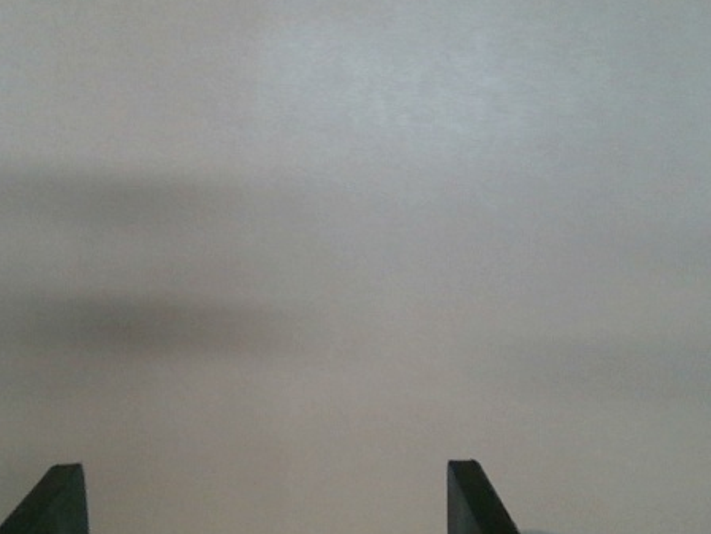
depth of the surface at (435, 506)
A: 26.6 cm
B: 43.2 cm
B: 43.2 cm
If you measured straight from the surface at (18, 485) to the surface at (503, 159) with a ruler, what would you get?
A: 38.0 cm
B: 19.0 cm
A: 38.0 cm
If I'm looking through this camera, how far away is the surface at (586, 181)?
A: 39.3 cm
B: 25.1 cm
A: 39.3 cm
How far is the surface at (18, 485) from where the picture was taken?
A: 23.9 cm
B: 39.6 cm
B: 39.6 cm
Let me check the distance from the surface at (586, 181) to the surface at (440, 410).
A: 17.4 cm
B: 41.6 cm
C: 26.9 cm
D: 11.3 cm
A: 17.4 cm
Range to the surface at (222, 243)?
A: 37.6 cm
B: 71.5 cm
A: 37.6 cm
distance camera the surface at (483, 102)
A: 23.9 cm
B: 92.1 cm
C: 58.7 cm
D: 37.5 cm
D: 37.5 cm
